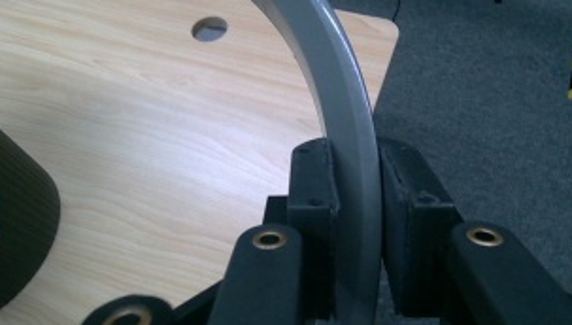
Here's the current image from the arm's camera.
Input: What depth does the camera see the spot at pixel (x=476, y=14) at? Use cm.
Output: 140.6
Input: What depth does the camera see the spot at pixel (x=455, y=186) at? Use cm.
Output: 110.4
Input: What depth does the camera see the spot at pixel (x=406, y=48) at? Use cm.
Output: 136.2
Input: What depth does the camera see the spot at pixel (x=197, y=150) at? Use cm.
Output: 47.2
